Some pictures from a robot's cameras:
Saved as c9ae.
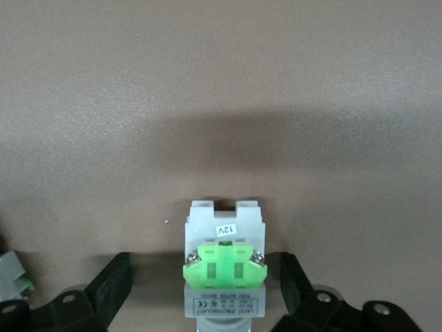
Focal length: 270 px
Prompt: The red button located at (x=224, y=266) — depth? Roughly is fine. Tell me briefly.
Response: Roughly 5 in from the viewpoint.

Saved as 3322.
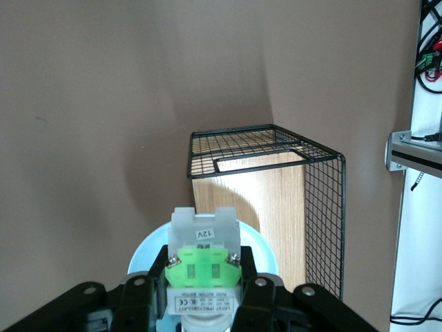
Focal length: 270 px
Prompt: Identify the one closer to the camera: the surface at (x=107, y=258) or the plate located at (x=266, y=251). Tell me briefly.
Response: It's the plate located at (x=266, y=251).

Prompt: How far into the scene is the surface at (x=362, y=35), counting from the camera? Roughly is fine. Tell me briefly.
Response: The surface at (x=362, y=35) sits about 19 in away.

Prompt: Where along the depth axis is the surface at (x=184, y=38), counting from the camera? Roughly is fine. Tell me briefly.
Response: About 18 in.

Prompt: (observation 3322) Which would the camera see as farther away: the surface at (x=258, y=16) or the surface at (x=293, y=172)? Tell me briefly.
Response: The surface at (x=258, y=16) is further away.

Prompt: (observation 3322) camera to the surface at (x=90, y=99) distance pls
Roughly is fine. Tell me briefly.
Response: Maybe 18 in.

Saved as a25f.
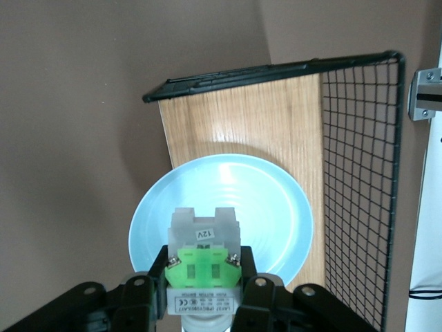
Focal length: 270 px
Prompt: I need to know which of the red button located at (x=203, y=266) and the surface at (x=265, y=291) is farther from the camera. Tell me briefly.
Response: The red button located at (x=203, y=266) is further.

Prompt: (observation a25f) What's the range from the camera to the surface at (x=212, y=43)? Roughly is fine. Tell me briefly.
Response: Estimated at 15 in.

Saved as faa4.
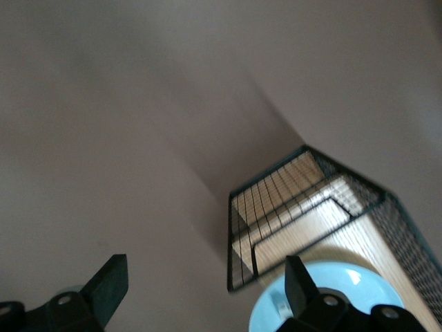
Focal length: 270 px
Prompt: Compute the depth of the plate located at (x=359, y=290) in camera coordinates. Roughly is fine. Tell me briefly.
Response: The depth is 13 in.

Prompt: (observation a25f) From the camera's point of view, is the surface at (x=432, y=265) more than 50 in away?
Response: no

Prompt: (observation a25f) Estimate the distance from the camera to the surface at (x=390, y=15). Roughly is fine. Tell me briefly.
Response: Depth: 16 in.

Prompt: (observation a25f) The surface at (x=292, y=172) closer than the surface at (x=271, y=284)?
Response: no

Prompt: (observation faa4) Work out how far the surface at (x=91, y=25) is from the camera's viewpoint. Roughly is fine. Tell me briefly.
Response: Around 16 in.

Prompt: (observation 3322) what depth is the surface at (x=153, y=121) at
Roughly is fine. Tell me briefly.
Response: I'd estimate 19 in.

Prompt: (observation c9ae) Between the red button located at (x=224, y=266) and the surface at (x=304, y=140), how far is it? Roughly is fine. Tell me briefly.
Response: 3 in or so.

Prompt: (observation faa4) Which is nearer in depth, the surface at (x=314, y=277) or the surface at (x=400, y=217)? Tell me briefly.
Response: The surface at (x=400, y=217) is closest.

